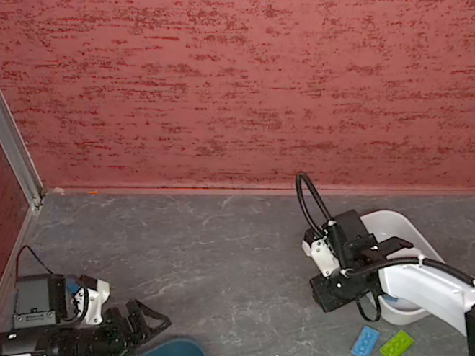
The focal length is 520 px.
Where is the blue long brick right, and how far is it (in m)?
(368, 337), 1.002 m
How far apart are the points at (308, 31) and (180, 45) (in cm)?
24.0
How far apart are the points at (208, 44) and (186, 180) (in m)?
0.371
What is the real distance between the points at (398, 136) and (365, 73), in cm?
18.6
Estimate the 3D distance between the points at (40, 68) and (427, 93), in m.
0.780
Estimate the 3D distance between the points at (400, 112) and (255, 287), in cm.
48.0
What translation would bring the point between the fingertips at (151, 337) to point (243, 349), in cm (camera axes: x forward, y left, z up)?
14.7, -14.4, -4.9
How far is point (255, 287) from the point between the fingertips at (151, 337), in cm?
29.7
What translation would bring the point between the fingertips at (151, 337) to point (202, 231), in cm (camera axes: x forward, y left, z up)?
33.9, -4.5, 17.7
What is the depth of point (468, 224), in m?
1.199
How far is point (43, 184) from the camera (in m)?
1.276
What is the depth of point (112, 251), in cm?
113.4
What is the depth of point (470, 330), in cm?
56.7
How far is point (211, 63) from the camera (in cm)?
101.5
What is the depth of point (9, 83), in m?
1.058
